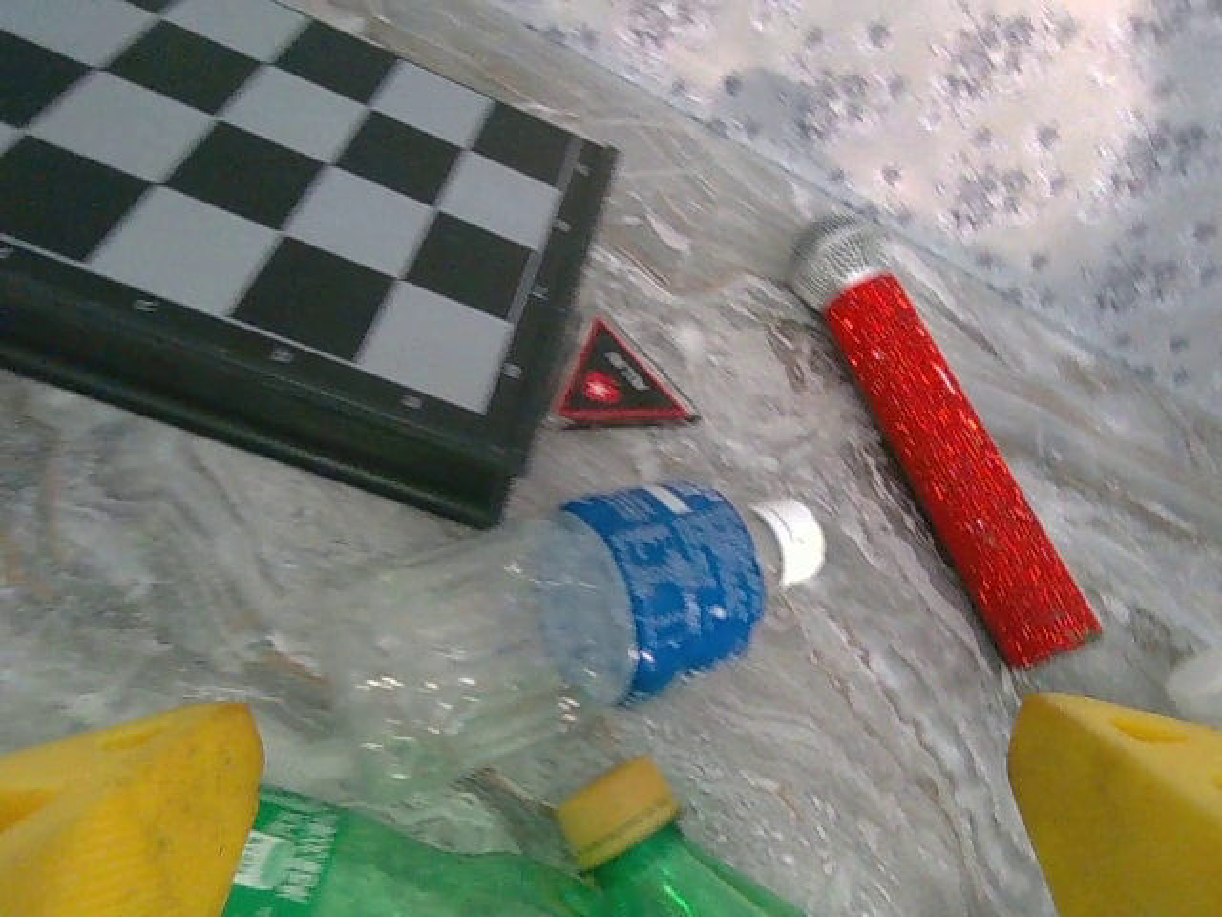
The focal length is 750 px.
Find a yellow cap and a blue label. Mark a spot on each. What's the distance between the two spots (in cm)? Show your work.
Yellow cap: at (625, 807), depth ≈ 19.2 cm
Blue label: at (680, 545), depth ≈ 21.3 cm
Gap across the image ≈ 6.7 cm
Depth gap = 21.3 - 19.2 = 2.1 cm
Total distance = √(gap across the image² + depth gap²) = √(6.7² + 2.1²) = 7.0 cm
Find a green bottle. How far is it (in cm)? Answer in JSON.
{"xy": [316, 858], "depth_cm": 15.4}
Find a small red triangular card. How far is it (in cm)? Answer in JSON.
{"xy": [613, 390], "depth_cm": 30.8}
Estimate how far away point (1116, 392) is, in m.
0.467
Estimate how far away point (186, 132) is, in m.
0.252
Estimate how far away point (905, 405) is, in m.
0.339
